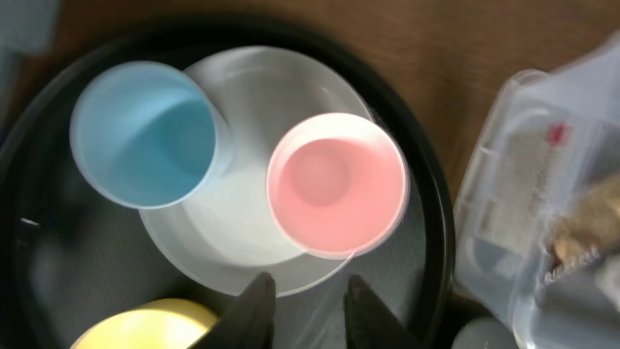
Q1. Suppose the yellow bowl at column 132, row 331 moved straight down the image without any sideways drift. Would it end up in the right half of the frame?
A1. No.

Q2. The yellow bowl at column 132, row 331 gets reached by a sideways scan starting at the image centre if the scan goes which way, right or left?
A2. Left.

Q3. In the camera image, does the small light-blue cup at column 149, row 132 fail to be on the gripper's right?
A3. Yes.

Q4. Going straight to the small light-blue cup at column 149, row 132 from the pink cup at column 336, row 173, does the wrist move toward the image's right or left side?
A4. Left.

